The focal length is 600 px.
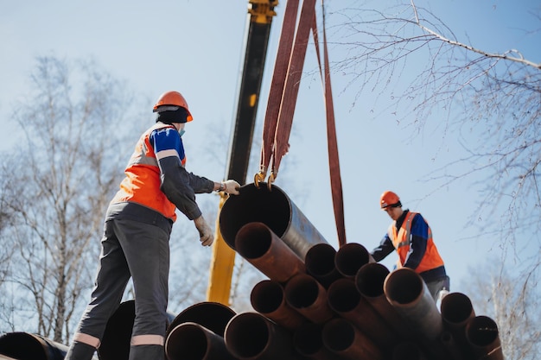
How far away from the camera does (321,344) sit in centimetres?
314

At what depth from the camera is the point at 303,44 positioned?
5.13 m

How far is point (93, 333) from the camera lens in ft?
12.3

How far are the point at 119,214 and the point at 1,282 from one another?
10999mm

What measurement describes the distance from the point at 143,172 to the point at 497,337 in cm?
238

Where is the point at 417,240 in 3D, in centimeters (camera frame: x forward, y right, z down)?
(602, 148, 61)

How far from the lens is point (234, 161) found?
8.24 m

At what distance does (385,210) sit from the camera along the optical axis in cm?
660

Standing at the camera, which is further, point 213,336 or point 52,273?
point 52,273

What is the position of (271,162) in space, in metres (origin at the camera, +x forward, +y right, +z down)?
(4.77, 0.01, -0.14)

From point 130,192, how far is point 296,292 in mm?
1424

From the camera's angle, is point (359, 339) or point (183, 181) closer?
point (359, 339)

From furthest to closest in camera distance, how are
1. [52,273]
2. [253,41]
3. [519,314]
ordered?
1. [52,273]
2. [253,41]
3. [519,314]

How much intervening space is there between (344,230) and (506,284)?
4.78 ft

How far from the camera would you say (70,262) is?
13.9m

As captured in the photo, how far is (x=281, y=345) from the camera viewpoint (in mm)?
3127

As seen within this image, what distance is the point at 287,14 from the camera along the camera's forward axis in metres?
5.33

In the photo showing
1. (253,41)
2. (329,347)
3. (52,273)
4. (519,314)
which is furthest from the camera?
(52,273)

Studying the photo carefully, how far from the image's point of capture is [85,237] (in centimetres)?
1421

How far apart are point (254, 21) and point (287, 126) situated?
321cm

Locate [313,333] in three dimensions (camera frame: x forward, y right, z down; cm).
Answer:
(320, 23, 82)

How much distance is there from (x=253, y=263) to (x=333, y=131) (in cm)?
276
